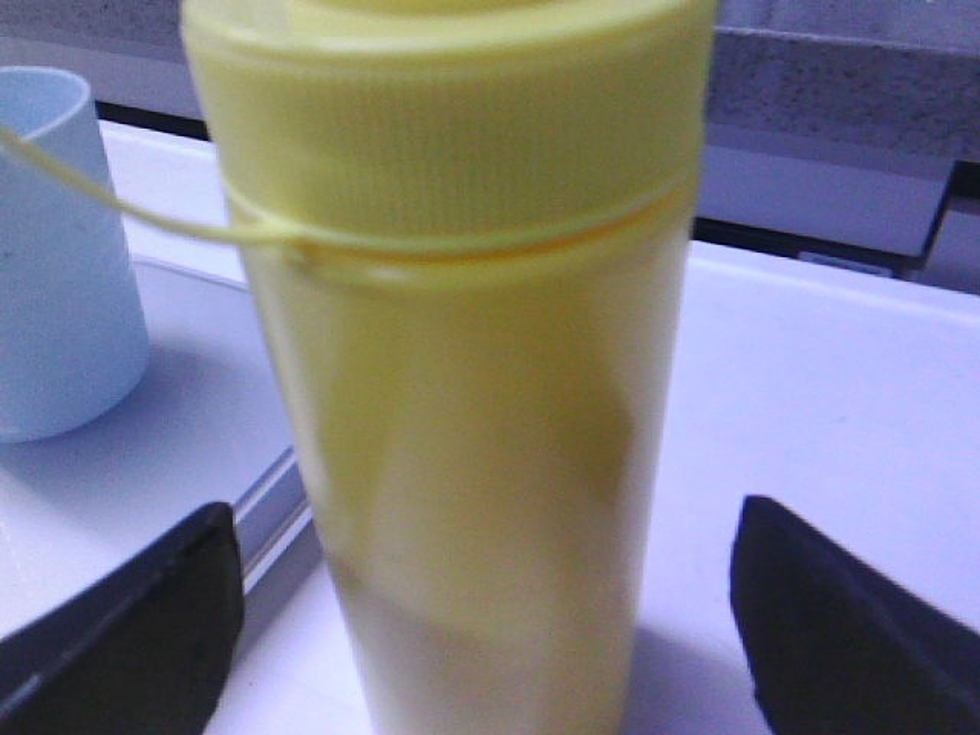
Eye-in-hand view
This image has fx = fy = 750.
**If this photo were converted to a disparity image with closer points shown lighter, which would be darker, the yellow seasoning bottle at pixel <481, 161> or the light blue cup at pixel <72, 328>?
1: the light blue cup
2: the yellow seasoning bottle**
1

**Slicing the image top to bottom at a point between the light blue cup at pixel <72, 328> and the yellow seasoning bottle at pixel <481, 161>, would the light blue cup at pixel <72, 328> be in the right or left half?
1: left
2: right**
1

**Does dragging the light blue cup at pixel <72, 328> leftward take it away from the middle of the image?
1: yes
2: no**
1

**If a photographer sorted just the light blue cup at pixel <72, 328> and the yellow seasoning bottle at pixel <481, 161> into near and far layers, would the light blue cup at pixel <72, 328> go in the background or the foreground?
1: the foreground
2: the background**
2

